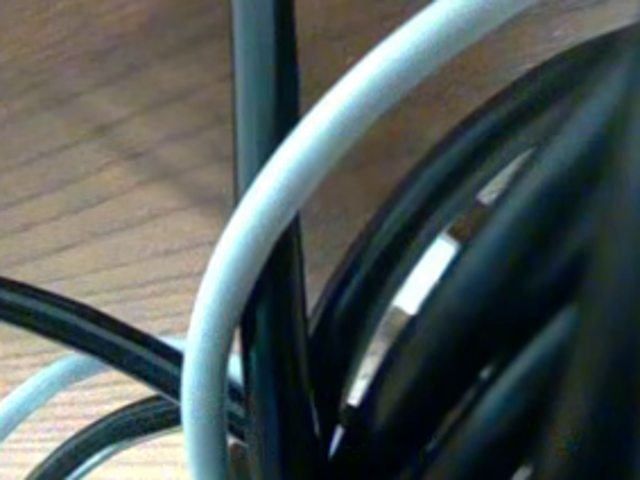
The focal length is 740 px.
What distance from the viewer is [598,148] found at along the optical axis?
79 millimetres

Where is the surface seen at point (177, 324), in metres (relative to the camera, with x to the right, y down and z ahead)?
(-0.026, 0.015, 0.132)

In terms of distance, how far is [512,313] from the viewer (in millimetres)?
86

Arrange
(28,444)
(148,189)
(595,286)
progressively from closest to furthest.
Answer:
(595,286) → (148,189) → (28,444)

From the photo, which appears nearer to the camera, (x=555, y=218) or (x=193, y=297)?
(x=555, y=218)

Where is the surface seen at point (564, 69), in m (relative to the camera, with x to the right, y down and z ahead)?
(0.027, -0.019, 0.083)

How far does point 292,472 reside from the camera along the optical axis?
8.1 cm

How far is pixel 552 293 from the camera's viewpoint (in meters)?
0.08

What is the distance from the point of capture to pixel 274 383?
82 millimetres

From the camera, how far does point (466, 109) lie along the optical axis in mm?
91

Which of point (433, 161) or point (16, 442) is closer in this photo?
point (433, 161)

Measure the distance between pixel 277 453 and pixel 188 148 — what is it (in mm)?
48

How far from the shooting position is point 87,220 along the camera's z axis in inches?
4.91

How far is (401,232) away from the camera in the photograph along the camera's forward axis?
9.5 cm

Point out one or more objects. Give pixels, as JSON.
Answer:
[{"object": "white cord", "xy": [243, 243]}]

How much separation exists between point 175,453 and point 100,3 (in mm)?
98

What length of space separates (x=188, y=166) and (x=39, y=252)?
4.2cm

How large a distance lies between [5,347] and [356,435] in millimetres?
99
